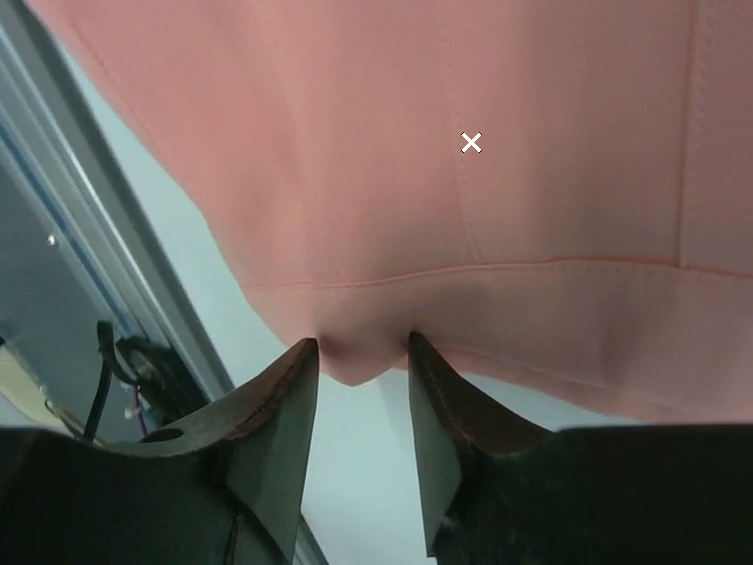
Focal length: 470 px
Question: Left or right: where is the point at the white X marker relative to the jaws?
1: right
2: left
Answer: 1

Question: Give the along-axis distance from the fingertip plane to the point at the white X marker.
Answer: 14 millimeters

